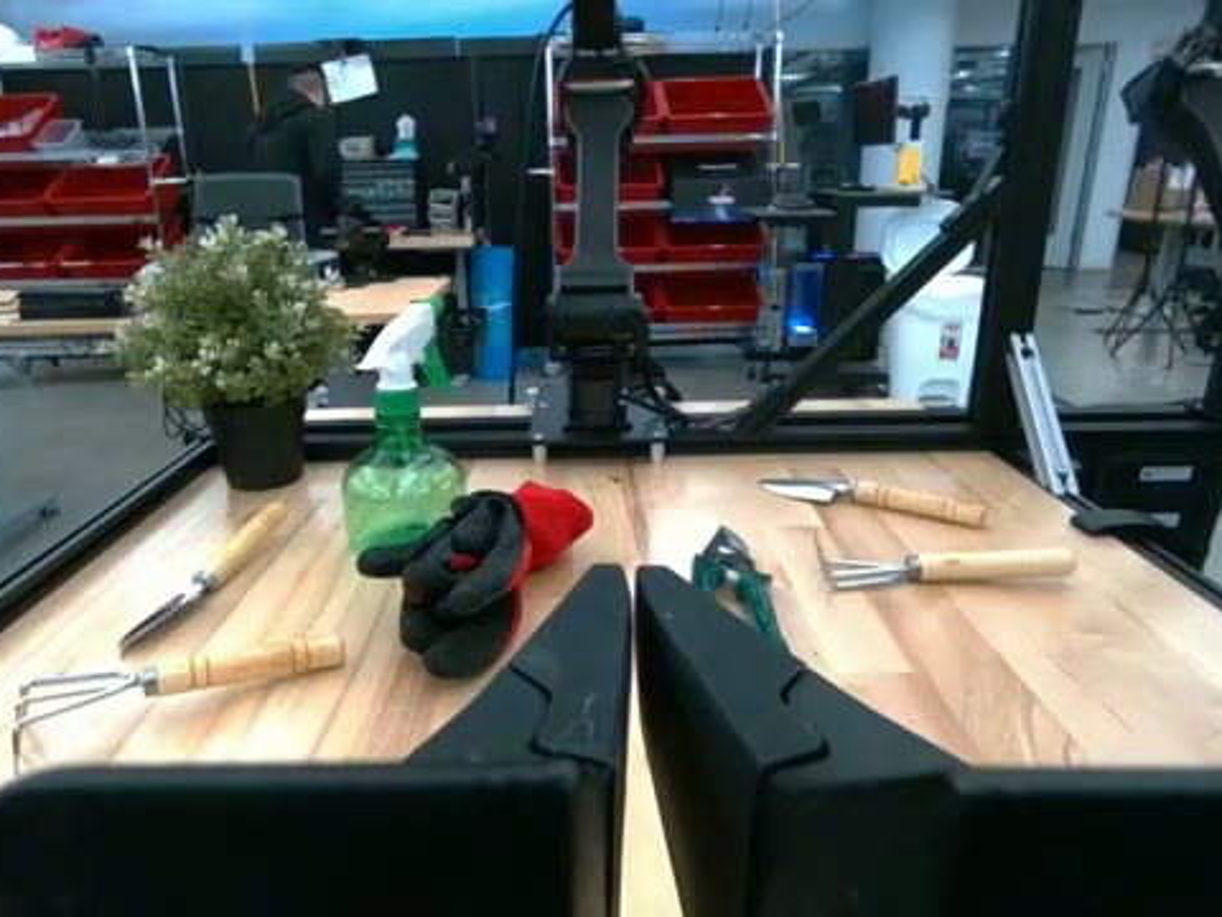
Between the bottle at pixel (403, 480) and the bushy green plant at pixel (232, 340), the lens is nearest to the bottle.
The bushy green plant at pixel (232, 340) measures 6 in across.
